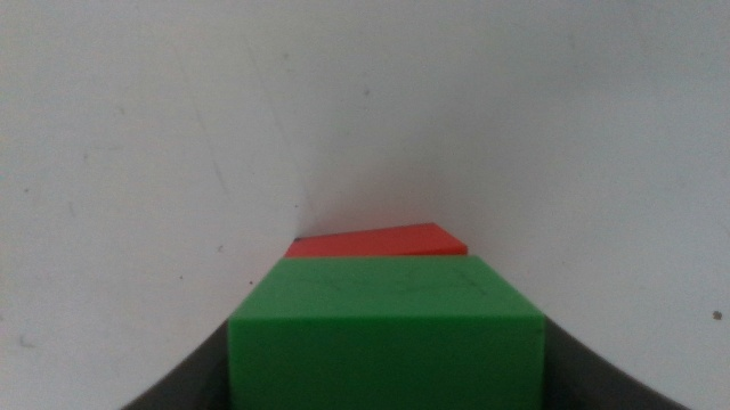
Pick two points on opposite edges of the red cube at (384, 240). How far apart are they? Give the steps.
Physical size ≈ 5.7 cm
Opposite edges: (292, 242), (456, 239)
Size in the image = √((456 − 292)² + (242 − 239)²) = 164 px
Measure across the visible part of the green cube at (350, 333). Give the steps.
Physical size ≈ 5.8 cm
Opposite edges: (228, 333), (543, 333)
Size in the image = 543 − 228 = 315 px
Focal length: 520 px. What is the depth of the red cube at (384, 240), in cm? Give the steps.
Depth = focal length × physical size / size in the image = 520 × 5.7 / 164 = 18.1 cm
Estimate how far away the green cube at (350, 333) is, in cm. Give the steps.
Depth = focal length × physical size / size in the image = 520 × 5.8 / 315 = 9.6 cm
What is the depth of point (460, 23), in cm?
18.2
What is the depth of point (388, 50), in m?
0.181
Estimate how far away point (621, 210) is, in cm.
18.8
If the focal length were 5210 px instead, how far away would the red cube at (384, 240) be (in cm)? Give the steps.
Depth = focal length × physical size / size in the image = 5210 × 5.7 / 164 = 181.1 cm
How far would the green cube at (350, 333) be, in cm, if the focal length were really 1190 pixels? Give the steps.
Depth = focal length × physical size / size in the image = 1190 × 5.8 / 315 = 21.9 cm
